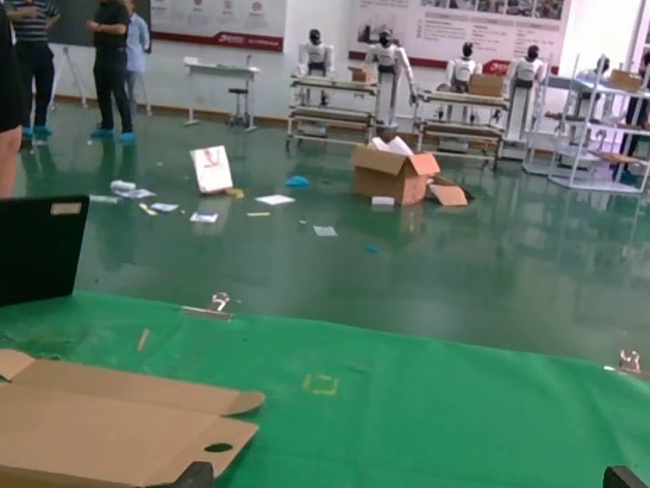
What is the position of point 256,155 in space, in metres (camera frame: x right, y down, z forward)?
(-0.630, -0.825, 5.214)

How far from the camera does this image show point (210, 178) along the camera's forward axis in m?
4.238

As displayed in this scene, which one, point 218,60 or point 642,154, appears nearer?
point 642,154

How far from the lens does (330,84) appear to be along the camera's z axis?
5.279 meters

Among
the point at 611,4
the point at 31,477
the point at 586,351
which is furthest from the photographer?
the point at 611,4

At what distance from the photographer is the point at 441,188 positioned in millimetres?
4341

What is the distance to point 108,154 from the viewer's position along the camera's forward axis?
494.8cm

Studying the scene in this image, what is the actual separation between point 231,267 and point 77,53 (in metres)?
3.958

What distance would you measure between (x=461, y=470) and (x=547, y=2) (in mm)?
4993

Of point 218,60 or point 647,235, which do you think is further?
point 218,60

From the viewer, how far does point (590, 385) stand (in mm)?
671

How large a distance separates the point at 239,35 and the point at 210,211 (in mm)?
2385

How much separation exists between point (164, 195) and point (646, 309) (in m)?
3.229

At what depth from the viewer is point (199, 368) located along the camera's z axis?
0.663 meters

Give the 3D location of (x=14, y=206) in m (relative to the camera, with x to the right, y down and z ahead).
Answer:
(-0.362, -0.044, 0.674)

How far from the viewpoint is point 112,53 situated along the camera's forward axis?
15.809ft

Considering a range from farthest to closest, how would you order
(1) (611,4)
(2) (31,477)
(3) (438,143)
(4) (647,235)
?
(3) (438,143) → (1) (611,4) → (4) (647,235) → (2) (31,477)

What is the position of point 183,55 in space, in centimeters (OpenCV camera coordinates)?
(-139.8, -188.6, 560.1)

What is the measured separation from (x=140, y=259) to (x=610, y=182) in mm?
4198

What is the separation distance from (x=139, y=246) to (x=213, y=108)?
115.05 inches

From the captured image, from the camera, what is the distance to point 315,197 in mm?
4266

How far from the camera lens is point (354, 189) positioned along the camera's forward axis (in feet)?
14.954
